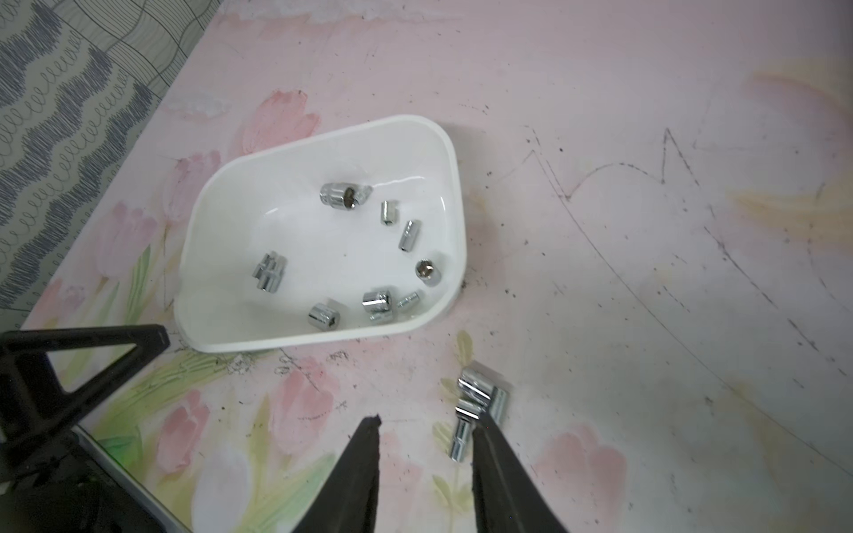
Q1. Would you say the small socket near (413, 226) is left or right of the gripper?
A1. left

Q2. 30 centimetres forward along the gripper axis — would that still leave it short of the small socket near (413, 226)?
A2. no

